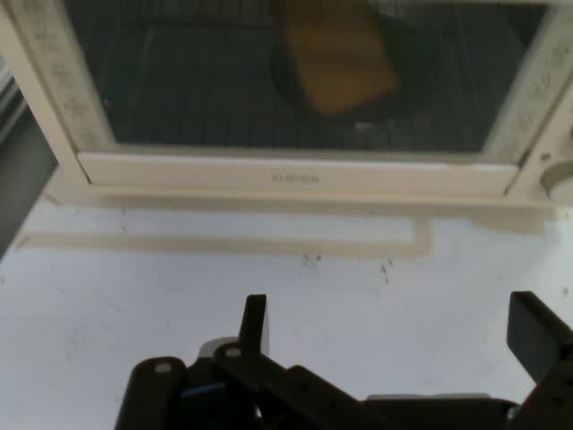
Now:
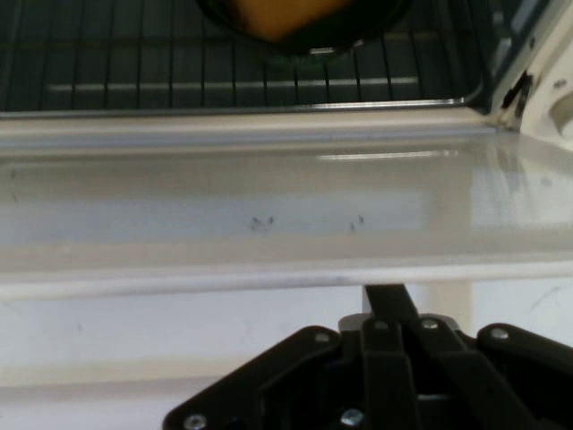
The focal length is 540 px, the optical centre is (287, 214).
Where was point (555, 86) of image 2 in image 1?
[542, 158]
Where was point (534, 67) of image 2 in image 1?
[524, 145]
